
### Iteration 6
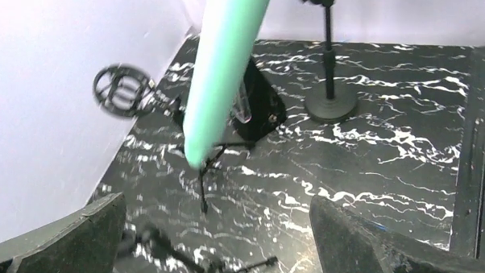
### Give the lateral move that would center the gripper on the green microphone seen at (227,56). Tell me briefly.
For the green microphone seen at (227,56): 0.5 cm right.

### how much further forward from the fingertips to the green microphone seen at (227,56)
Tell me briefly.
8.6 cm along the approach axis.


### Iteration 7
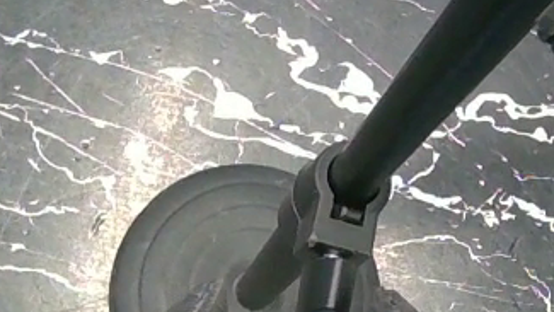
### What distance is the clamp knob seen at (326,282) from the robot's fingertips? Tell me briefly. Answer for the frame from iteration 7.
Distance is 0.8 cm.

